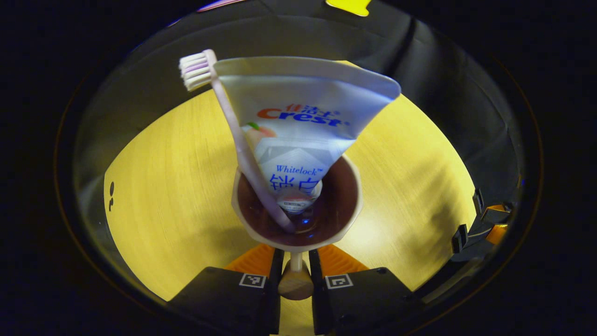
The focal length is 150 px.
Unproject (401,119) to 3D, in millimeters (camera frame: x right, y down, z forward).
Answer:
(247, -142, 270)

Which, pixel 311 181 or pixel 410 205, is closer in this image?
pixel 311 181

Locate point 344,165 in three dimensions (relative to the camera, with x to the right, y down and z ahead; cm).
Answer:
(3.0, -0.5, 9.2)

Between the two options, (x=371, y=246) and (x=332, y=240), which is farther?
(x=371, y=246)

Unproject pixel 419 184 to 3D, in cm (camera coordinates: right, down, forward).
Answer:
(22.5, 2.6, 20.9)

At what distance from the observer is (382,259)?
0.159 meters

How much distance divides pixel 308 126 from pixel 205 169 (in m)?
0.236

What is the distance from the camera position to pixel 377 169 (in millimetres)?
226

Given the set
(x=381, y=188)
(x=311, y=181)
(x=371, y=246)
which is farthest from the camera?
(x=381, y=188)

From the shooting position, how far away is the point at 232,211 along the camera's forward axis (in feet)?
0.645

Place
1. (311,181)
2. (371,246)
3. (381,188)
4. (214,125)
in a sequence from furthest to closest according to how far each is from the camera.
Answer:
(214,125), (381,188), (371,246), (311,181)

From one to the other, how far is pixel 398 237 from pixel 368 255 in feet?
0.197

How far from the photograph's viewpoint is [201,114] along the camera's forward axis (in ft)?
0.900

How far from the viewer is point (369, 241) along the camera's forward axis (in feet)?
0.585

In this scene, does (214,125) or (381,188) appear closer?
(381,188)

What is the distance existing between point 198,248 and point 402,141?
0.436 meters

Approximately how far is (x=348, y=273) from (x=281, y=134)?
3.53 inches

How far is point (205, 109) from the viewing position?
0.919ft

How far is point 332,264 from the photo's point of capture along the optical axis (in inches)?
3.15

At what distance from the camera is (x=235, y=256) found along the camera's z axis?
0.168 metres

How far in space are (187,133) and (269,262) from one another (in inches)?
12.82

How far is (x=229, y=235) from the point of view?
0.182m

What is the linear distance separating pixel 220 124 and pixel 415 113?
18.84 inches
